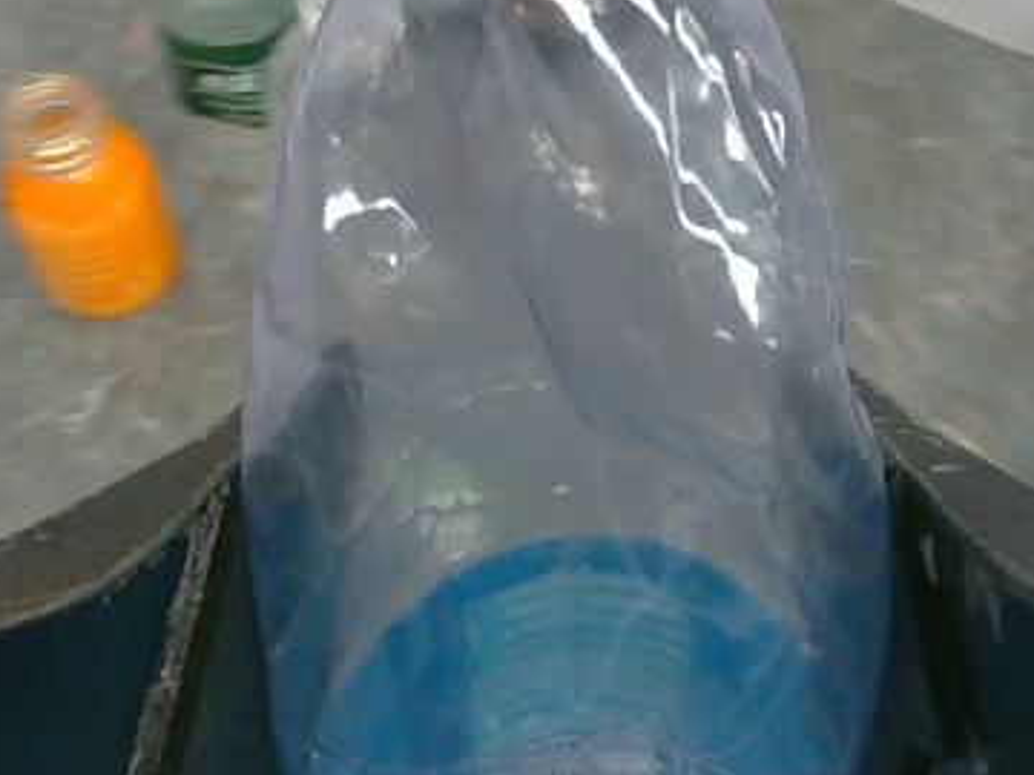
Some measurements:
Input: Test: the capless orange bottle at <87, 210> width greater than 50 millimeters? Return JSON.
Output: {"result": true}
